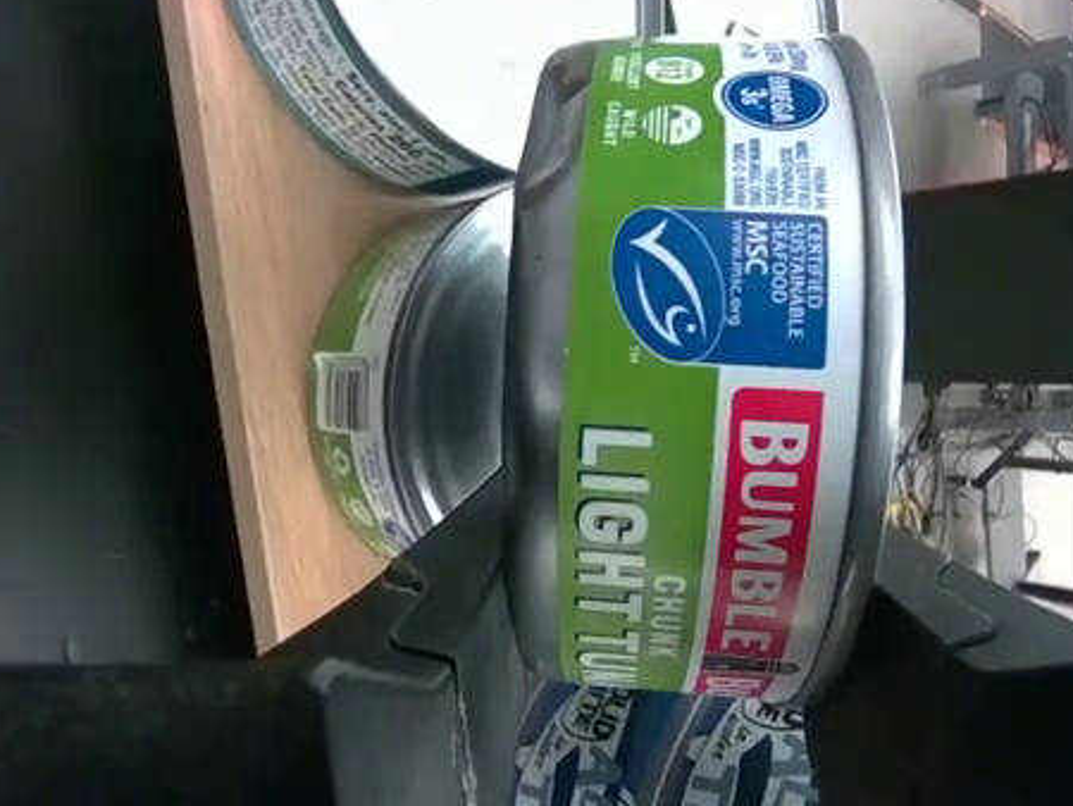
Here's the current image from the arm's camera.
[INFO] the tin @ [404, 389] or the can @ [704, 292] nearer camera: The can
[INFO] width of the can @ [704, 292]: 3.4 cm
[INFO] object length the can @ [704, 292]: 6.7 cm
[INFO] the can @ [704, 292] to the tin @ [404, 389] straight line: 7.5 cm
